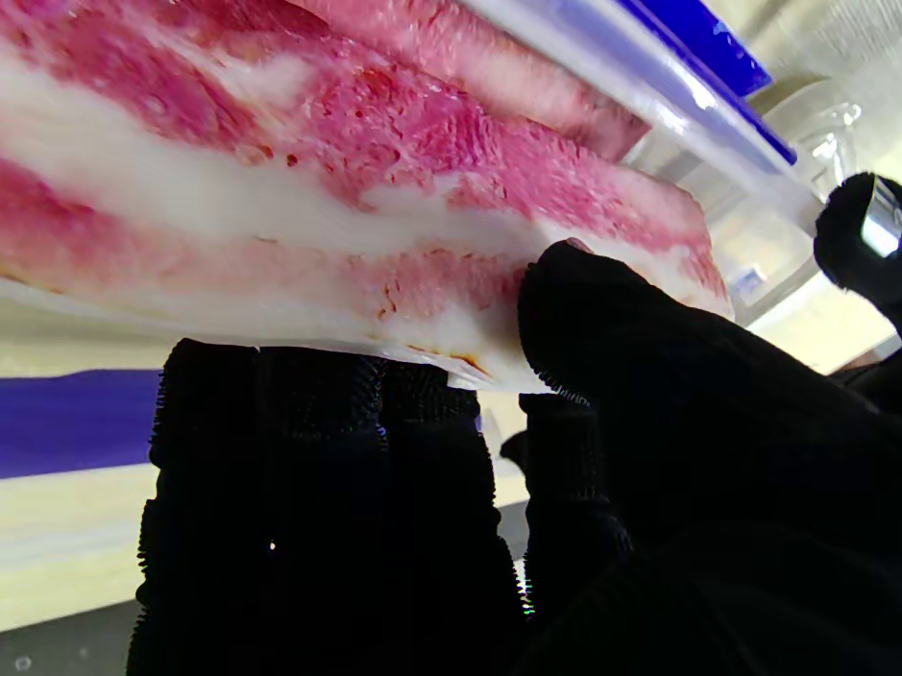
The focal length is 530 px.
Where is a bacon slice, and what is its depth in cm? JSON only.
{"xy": [191, 171], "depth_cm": 7.9}
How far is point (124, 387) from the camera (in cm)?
14.6
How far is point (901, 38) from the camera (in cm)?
18.6
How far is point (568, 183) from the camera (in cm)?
11.6
